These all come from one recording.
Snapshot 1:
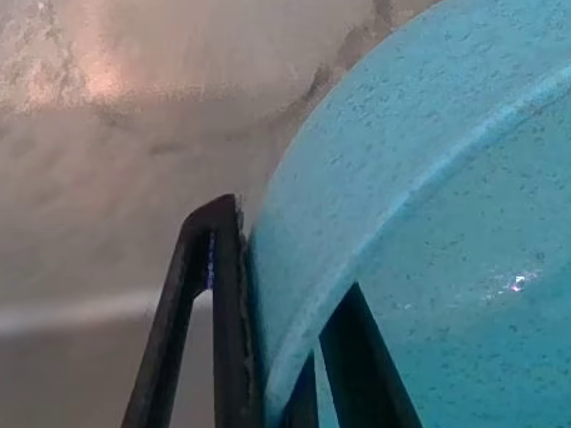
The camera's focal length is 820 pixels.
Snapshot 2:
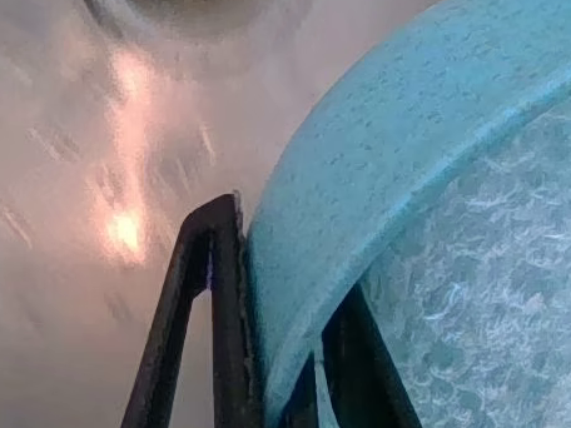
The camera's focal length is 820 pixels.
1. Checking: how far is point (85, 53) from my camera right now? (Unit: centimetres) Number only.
34.5
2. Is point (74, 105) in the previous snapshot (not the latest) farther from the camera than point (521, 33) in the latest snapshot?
Yes
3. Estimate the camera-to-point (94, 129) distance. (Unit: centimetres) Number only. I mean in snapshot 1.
38.6
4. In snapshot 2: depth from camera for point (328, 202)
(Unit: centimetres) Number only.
9.5
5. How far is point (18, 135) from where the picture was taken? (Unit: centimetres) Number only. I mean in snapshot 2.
34.2
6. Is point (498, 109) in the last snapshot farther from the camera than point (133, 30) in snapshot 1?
No
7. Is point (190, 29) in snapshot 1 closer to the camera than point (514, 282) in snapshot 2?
No
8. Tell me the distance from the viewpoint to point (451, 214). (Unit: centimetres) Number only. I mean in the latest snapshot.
14.7
